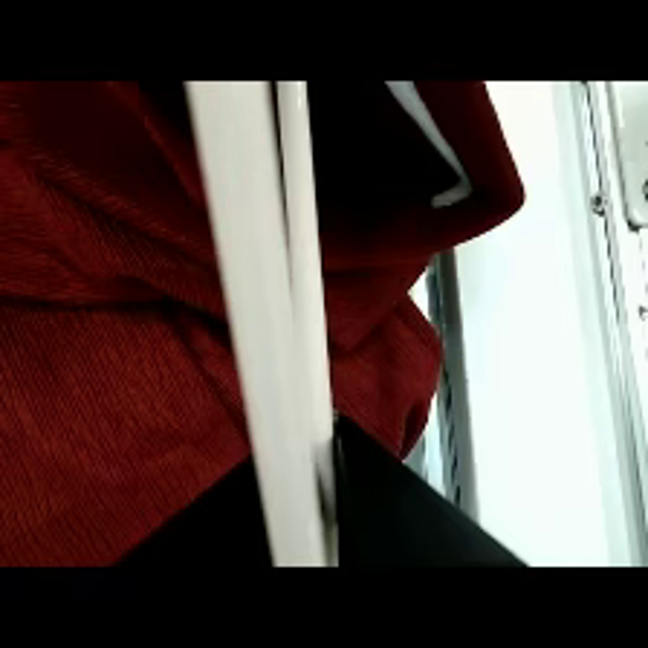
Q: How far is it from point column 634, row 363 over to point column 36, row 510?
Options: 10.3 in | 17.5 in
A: 10.3 in
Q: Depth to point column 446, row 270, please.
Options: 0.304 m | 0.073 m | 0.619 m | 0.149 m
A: 0.304 m
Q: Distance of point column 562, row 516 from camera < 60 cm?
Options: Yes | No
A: Yes
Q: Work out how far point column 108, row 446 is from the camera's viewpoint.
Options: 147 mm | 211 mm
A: 211 mm
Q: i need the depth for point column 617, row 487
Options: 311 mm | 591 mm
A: 311 mm
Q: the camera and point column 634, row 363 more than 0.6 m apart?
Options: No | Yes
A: No
